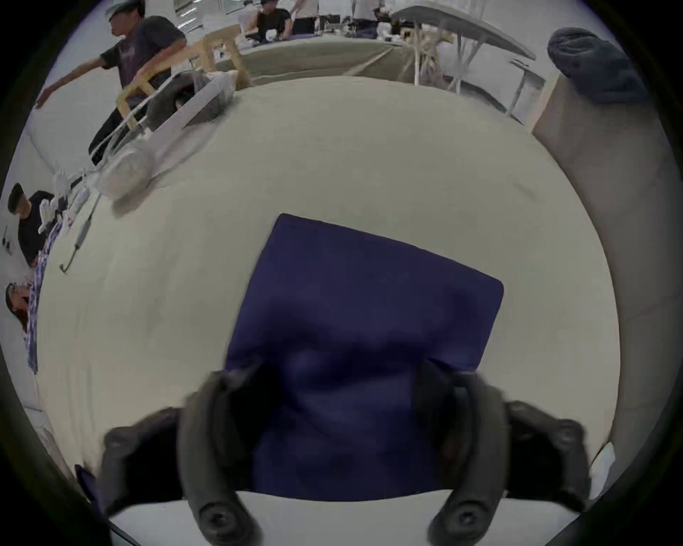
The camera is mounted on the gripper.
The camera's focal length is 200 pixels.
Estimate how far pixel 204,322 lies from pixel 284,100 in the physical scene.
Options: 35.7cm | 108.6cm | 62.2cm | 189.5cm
35.7cm
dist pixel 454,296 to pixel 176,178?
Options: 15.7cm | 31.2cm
31.2cm
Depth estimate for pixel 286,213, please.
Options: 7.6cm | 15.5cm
15.5cm
